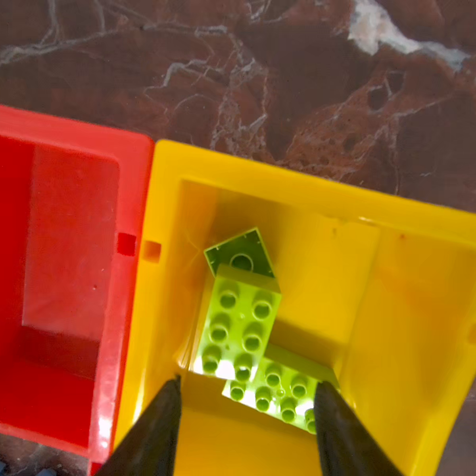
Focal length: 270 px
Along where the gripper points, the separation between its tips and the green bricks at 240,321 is 41 mm.
